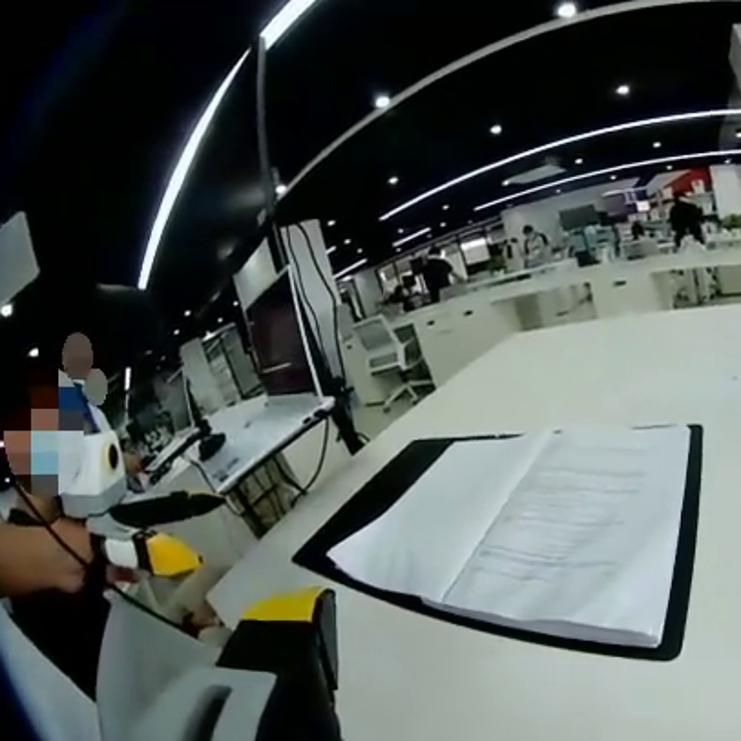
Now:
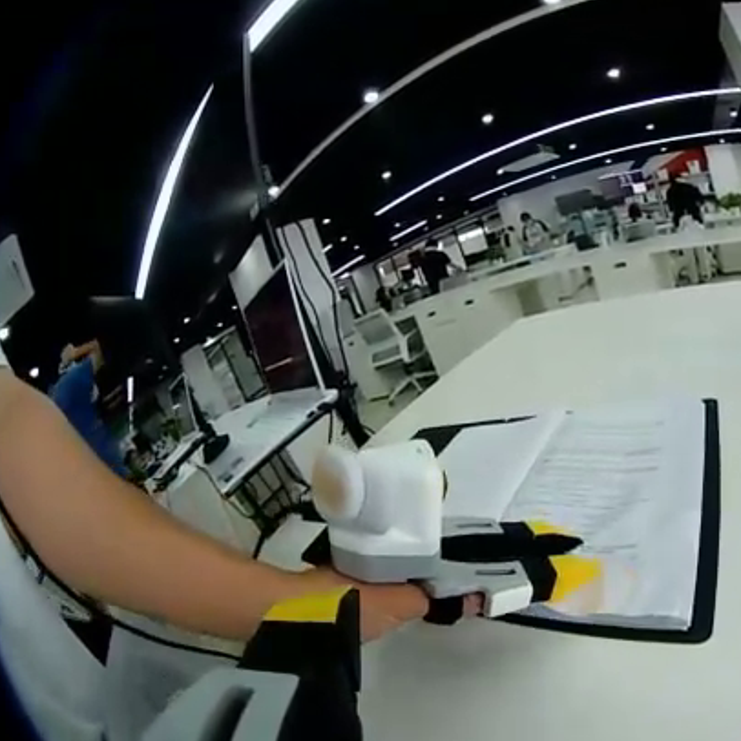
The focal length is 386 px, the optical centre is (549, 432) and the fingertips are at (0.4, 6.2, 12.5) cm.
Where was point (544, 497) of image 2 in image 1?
[530, 513]
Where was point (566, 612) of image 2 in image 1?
[544, 624]
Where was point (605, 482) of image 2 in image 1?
[587, 501]
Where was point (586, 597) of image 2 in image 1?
[564, 611]
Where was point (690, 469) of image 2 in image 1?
[671, 493]
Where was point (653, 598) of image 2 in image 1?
[627, 615]
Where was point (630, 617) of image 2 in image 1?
[605, 630]
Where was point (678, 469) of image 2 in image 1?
[658, 493]
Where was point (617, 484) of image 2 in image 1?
[599, 504]
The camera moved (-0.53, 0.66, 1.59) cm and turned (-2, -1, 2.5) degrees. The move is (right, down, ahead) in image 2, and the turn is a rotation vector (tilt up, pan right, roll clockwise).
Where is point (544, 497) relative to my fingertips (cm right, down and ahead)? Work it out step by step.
Same point in image 1: (530, 513)
Lens distortion: small
Corrected for the turn = (530, 513) rotated by (2, 1, -2.5) degrees = (540, 500)
Shift in x = 540 - 544 = -4 px, too small to triangulate
Estimated depth ~ 37.5 cm
Right of the camera = (x - centre x) * depth / focal length = (544 - 549) * 37.5 / 386 = -0.5 cm
Down from the camera = (y - centre y) * depth / focal length = (497 - 432) * 37.5 / 386 = 6.3 cm
Offset = (right, down, depth) - fingertips = (-0.5, 6.3, 37.5) - (0.4, 6.2, 12.5) = (-0.9, 0.1, 25.0) cm
Between the fingers? no
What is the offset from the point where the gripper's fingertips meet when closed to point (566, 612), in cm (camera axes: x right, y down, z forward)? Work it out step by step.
Same point in image 1: (544, 624)
Lens distortion: too large to triangulate
Estimated depth ~ 25.1 cm
Right of the camera ~ 1.2 cm
Down from the camera ~ 12.7 cm
Offset = (right, down, depth) - fingertips = (1.2, 12.7, 25.1) - (0.4, 6.2, 12.5) = (0.8, 6.5, 12.6) cm
Between the fingers? no
